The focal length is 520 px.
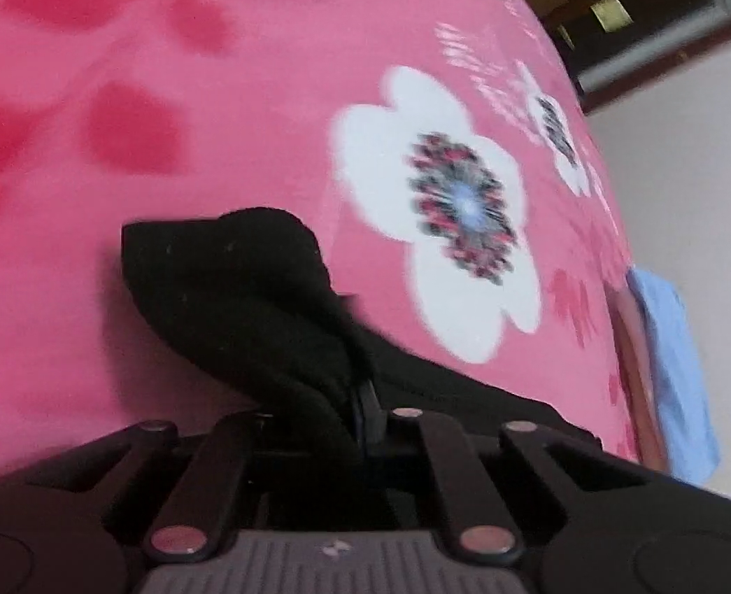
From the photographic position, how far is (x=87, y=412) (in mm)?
133

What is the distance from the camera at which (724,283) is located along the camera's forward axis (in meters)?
1.376

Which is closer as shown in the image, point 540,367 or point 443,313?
point 443,313

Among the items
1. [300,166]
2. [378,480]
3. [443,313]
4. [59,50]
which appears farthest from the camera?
[443,313]

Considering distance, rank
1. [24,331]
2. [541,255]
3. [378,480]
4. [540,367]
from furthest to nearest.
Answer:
[541,255]
[540,367]
[24,331]
[378,480]

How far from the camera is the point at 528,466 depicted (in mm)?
82

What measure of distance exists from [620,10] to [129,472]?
3.429 metres

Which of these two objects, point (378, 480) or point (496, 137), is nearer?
point (378, 480)

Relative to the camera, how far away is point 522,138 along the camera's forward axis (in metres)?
0.543

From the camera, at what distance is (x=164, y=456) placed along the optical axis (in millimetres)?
84

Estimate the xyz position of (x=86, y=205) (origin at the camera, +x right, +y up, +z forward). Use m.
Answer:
(-0.092, 0.030, 0.153)

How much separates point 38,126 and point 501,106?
482 millimetres

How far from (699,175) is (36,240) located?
1.947 meters

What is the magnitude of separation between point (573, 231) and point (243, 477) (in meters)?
0.592

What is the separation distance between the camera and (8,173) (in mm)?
132

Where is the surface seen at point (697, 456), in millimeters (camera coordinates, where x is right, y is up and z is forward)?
(433, -212, 554)

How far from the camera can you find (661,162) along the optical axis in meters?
1.667

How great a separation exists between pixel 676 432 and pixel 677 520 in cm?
60.8

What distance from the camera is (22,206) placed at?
5.27 inches

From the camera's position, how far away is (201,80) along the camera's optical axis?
0.703 feet

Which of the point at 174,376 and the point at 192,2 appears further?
the point at 192,2

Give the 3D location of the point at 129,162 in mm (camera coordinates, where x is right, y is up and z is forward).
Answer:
(-86, 49, 172)

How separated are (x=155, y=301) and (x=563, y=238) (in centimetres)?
49.9
